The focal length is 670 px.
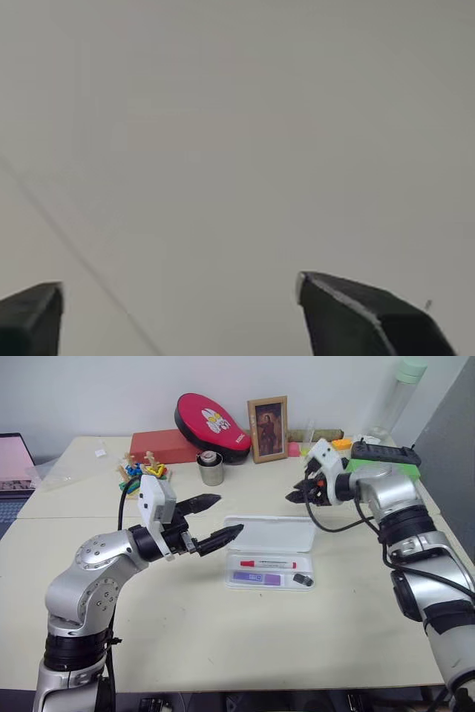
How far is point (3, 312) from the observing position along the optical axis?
0.263 ft

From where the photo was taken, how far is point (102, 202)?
240mm

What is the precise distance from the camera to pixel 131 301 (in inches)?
8.66

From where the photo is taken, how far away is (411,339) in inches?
3.00

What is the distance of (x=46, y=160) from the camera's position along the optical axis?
245 millimetres

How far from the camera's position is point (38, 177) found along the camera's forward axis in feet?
0.791

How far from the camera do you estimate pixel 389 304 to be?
8.5 centimetres

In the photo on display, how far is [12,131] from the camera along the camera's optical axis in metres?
0.250

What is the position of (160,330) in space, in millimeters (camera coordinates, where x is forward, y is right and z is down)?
(215, -25, 49)

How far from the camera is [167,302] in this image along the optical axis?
221mm
